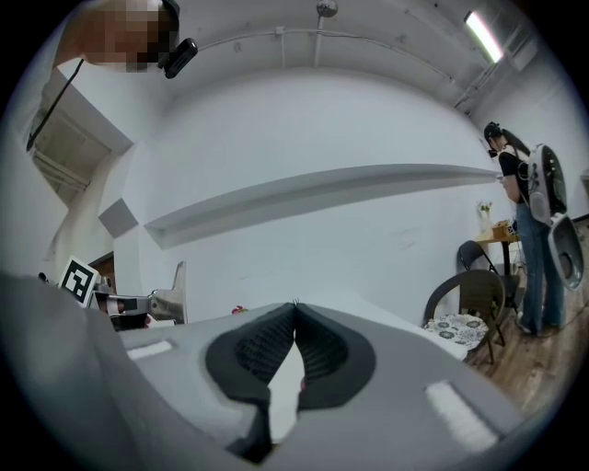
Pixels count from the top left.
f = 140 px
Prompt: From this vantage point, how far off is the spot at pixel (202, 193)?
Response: 65.5 cm

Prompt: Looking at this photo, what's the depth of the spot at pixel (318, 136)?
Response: 73.8 cm

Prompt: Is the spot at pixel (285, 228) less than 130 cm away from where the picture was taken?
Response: yes

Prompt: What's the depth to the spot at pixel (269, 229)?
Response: 78.9 cm

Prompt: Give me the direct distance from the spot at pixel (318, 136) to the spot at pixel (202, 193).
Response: 75.3 cm

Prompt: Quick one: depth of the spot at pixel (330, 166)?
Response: 69.0 cm

